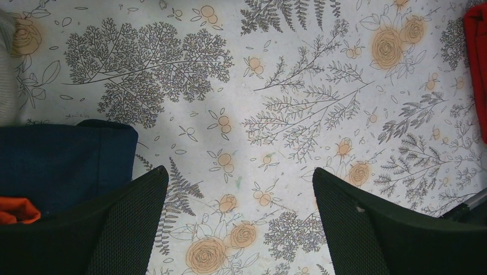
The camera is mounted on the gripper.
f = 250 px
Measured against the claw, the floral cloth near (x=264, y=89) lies right.
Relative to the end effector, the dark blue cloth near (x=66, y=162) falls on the left.
